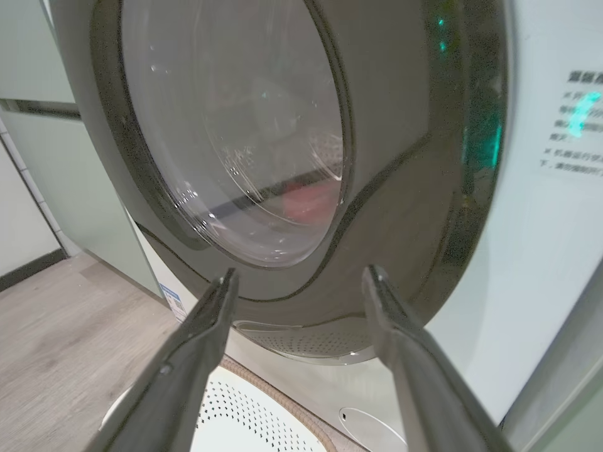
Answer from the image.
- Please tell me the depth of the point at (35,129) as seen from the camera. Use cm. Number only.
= 64.0
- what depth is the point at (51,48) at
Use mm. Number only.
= 411
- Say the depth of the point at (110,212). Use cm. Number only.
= 60.3
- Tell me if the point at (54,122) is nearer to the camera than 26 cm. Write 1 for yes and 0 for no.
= 0
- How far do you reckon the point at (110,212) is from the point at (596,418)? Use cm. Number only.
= 73.8
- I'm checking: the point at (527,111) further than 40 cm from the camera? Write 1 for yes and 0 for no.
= 0
